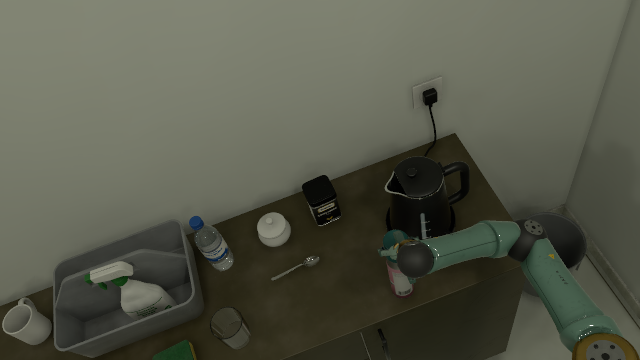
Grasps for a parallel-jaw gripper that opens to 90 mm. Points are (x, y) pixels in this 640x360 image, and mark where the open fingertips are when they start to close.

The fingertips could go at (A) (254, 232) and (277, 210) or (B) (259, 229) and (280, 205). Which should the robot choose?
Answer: A

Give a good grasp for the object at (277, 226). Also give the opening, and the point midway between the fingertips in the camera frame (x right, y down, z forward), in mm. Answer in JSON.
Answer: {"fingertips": [[257, 235], [287, 219]], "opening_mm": 90, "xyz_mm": [-126, 126, 1449]}

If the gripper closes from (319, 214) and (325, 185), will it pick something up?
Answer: No

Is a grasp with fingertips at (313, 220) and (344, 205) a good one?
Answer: No

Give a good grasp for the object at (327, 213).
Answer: [[305, 202], [336, 189]]

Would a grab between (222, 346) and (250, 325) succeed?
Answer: Yes

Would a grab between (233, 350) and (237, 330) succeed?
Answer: No

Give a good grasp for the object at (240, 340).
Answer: [[226, 349], [250, 320]]

